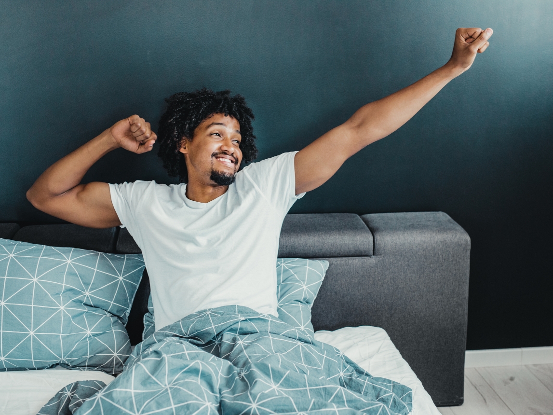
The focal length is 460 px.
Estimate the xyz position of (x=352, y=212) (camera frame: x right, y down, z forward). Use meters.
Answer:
(0.34, 0.02, 2.03)

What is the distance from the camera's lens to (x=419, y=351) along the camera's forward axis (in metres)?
1.85

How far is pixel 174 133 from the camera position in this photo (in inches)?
66.8

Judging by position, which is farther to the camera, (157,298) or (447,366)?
(447,366)

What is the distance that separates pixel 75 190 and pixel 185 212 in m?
0.43

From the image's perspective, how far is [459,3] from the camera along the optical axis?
1.84 metres

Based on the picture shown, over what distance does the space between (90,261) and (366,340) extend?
102 cm

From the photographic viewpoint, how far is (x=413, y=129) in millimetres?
1937

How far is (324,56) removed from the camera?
6.11ft

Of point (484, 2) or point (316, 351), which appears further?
point (484, 2)

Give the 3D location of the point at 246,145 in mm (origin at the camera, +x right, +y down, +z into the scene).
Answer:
(-120, -249, 1834)

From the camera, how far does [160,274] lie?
5.09 feet

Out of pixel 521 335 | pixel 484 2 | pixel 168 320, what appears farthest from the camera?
pixel 521 335

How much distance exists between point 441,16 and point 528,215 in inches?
38.0

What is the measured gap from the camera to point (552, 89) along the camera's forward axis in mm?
1932

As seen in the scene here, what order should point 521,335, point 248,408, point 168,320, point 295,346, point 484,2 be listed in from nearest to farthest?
point 248,408 → point 295,346 → point 168,320 → point 484,2 → point 521,335

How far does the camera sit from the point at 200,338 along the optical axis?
132cm

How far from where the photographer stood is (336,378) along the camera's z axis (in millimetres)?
1228

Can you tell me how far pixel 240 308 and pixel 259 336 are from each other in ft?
0.44

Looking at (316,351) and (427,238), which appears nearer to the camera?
(316,351)

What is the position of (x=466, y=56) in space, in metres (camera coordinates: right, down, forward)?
(0.54, -0.43, 1.29)

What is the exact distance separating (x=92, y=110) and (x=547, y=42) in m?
1.90

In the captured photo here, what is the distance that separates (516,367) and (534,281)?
0.43 metres
